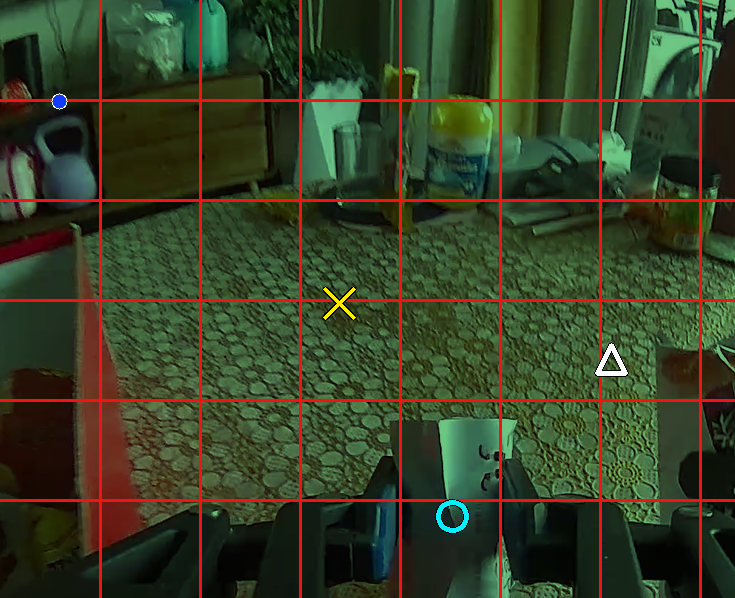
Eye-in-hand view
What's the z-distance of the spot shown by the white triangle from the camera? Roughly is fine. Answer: approximately 0.36 meters
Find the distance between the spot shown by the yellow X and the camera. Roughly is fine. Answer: approximately 0.43 meters
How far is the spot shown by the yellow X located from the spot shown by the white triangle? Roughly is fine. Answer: approximately 0.20 meters
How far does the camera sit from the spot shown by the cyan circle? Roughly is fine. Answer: approximately 0.12 meters
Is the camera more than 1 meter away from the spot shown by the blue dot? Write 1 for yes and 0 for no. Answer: 1
